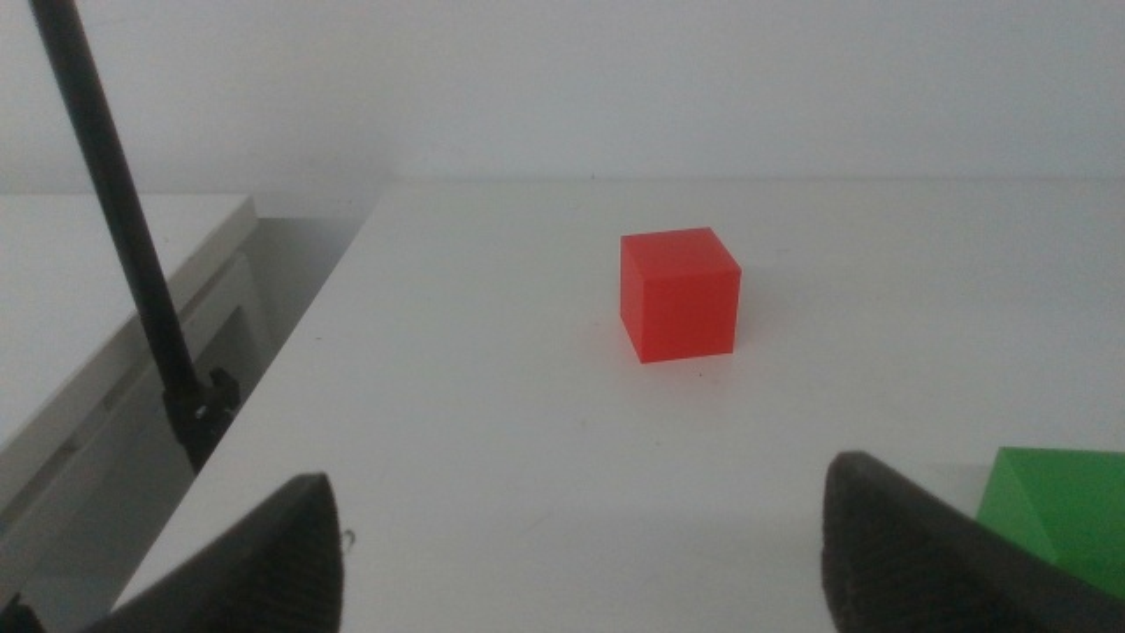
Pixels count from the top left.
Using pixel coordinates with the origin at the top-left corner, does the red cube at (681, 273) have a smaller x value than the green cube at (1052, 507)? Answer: Yes
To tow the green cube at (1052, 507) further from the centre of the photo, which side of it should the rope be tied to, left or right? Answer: Right
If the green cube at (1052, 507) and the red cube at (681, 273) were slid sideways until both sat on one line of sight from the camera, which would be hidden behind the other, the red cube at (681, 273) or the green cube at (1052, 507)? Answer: The red cube
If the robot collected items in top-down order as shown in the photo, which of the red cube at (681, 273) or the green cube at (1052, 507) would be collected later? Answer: The green cube
